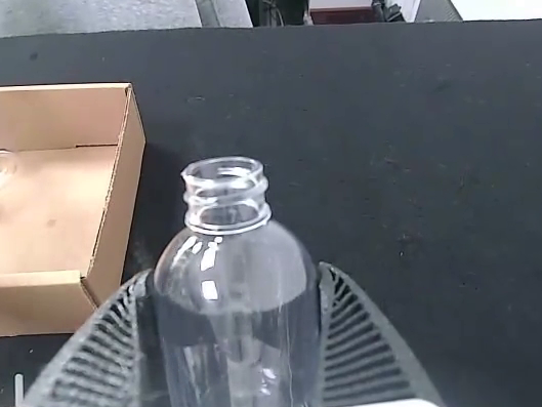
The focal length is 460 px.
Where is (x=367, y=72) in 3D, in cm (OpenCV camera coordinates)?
(7.4, -10.0, 35.7)

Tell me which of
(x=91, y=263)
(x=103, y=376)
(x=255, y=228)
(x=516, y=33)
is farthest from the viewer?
(x=516, y=33)

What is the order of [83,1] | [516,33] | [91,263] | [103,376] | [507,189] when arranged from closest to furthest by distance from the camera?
[103,376]
[91,263]
[507,189]
[516,33]
[83,1]

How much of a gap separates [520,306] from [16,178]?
31.2 centimetres

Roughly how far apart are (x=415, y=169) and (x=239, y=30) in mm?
203

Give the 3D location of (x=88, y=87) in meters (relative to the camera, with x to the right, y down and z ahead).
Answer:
(-0.114, -0.072, 0.288)

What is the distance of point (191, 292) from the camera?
4.19 inches

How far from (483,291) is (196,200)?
194 millimetres

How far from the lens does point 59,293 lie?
214mm

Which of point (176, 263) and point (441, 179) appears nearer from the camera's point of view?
point (176, 263)

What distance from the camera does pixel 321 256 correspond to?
0.263 metres

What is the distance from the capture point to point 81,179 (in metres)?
0.306

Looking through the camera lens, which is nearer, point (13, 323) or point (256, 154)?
point (13, 323)

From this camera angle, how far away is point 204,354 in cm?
10.8

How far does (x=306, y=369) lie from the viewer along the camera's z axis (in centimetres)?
11.3

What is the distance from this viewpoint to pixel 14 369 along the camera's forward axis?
23.3cm

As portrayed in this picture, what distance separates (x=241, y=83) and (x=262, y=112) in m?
0.037

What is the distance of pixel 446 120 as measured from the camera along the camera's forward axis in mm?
322

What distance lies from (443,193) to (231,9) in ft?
1.051

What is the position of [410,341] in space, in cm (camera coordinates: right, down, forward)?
(6.9, 6.8, 23.3)

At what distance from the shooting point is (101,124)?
1.014 ft

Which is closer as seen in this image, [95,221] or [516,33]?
[95,221]

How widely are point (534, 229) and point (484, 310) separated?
0.062m
